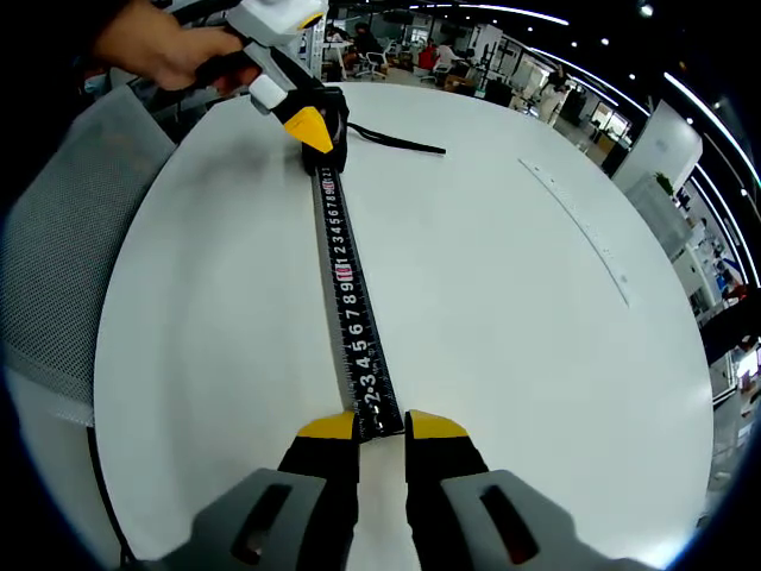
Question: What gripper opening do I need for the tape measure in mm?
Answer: Around 26 millimetres.

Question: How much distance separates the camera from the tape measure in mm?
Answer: Around 138 millimetres.

